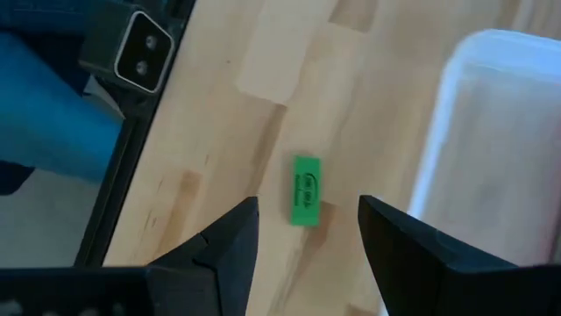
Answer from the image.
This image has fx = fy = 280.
Hey, how wide's the green eraser in centimeters?
around 1.9 cm
Along whichever side is longest, how long is the green eraser in centimeters?
around 4.8 cm
Depth estimate for the green eraser, please. Give it in centimeters.
around 20.1 cm
